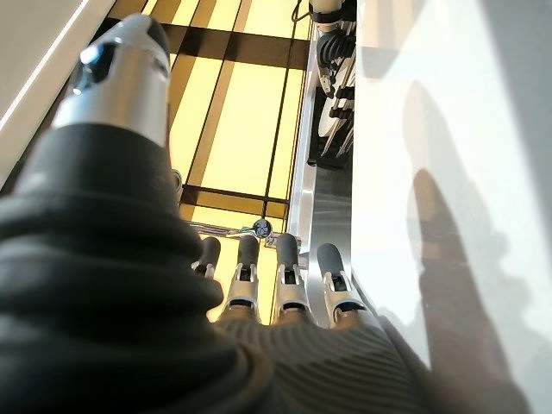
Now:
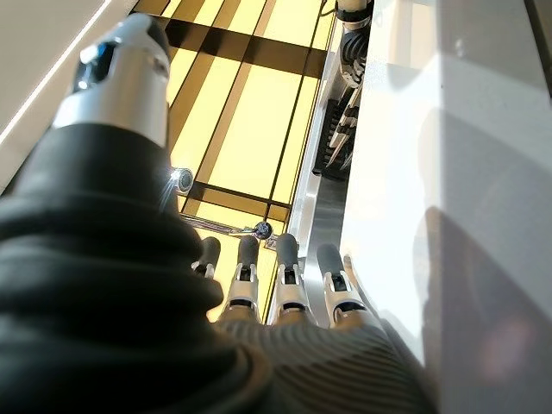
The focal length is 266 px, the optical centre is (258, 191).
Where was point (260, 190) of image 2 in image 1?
[255, 187]
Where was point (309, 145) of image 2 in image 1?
[301, 136]
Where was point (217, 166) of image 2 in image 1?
[209, 166]
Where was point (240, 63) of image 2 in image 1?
[222, 62]
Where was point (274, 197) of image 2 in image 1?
[270, 194]
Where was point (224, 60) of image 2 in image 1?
[206, 60]
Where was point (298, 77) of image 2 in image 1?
[283, 70]
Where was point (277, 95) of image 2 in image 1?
[263, 90]
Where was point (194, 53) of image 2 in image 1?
[173, 56]
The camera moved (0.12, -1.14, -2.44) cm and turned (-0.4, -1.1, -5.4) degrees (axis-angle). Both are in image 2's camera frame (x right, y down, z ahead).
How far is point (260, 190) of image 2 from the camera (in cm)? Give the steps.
In image 1: (255, 187)
Lens distortion: small
Corrected for the turn = (255, 187) rotated by (0.4, 1.1, 5.4) degrees = (261, 185)
Parallax in y = 185 − 190 = -5 px, too small to triangulate
Depth by eye ≈ 77.4 cm
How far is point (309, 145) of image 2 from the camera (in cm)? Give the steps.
In image 1: (301, 136)
Lens distortion: small
Corrected for the turn = (301, 136) rotated by (0.4, 1.1, 5.4) degrees = (311, 138)
Parallax in y = 138 − 145 = -7 px, too small to triangulate
Depth by eye ≈ 73.6 cm
